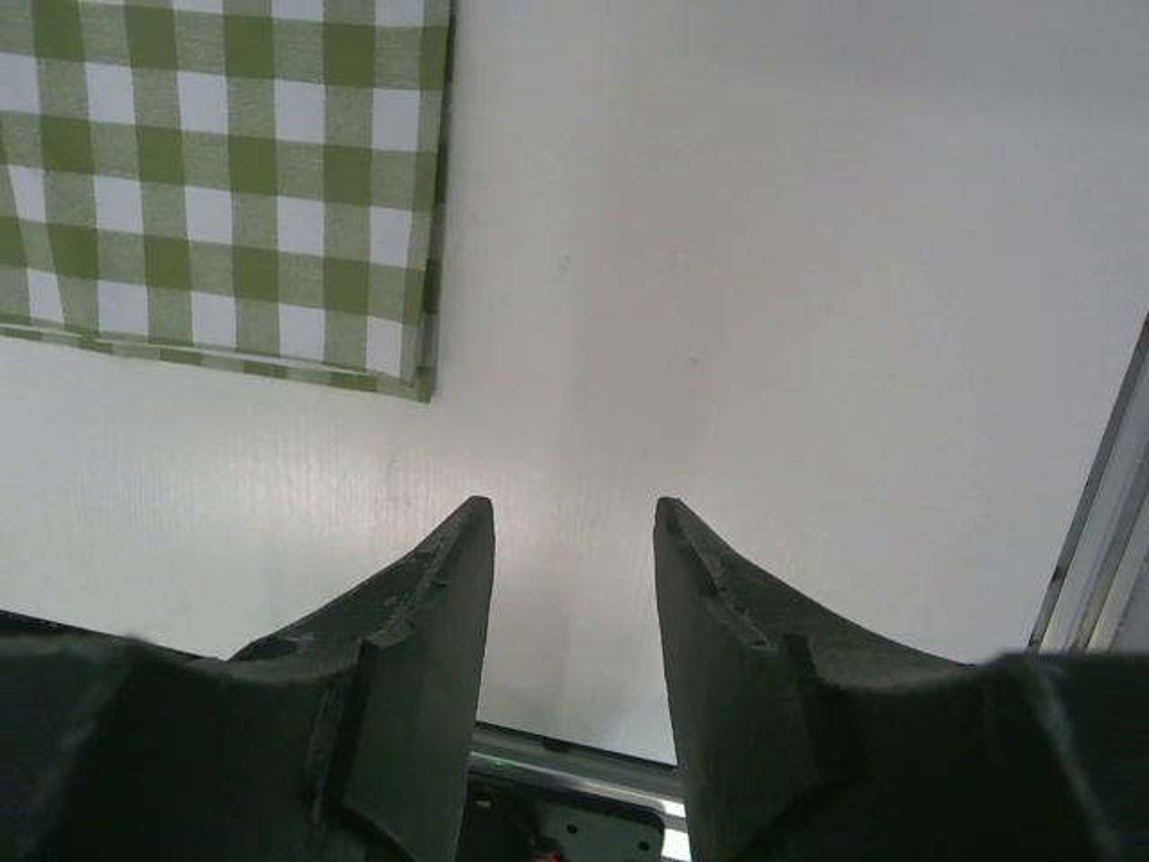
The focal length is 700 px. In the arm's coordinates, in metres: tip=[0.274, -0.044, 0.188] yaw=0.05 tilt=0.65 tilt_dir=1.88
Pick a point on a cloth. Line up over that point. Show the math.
Cloth: pixel (218, 184)
Going straight down, the gripper lands at: (649, 364)
Error right in the image ≈ -0.206 m
Error up in the image ≈ 0.080 m
Image right, in the arm's axes = (cos(yaw), sin(yaw)) = (cos(0.05), sin(0.05)) = (0.999, 0.050)
Image up, in the arm's axes = (-sin(yaw), cos(yaw)) = (-0.050, 0.999)
Move = error right × image right + error up × image up = -0.206 × (0.999, 0.050) + 0.080 × (-0.050, 0.999) = (-0.210, 0.070) m
Target = tip + move = (0.274, -0.044) + (-0.210, 0.070) = (0.064, 0.026) m
Distance to move = √((-0.210)² + 0.070²) = 0.221 m
Lined up to begin with (within 0.02 m)? 0.221 ≥ 0.02, so no
